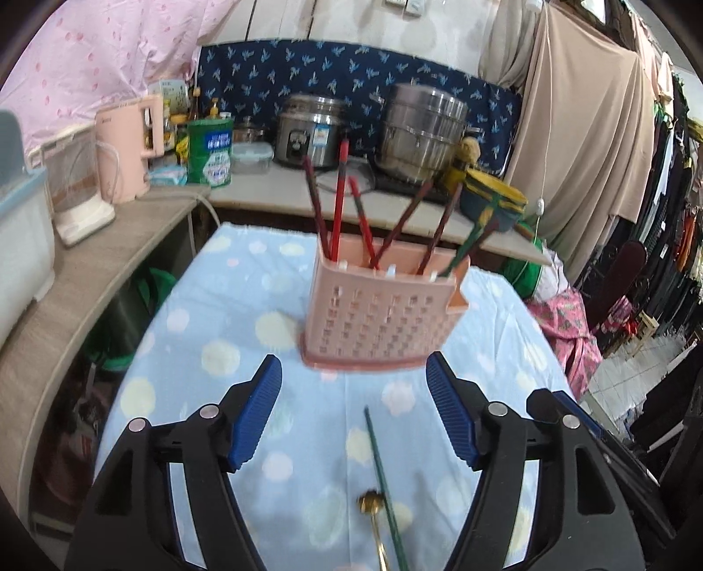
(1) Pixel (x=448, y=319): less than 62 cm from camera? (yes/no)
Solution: yes
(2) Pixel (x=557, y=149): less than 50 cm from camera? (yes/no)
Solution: no
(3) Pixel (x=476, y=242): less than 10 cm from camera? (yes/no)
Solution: no
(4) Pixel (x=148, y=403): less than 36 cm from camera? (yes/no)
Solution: yes
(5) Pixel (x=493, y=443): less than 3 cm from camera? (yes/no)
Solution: no
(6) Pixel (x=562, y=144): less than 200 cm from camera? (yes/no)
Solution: yes
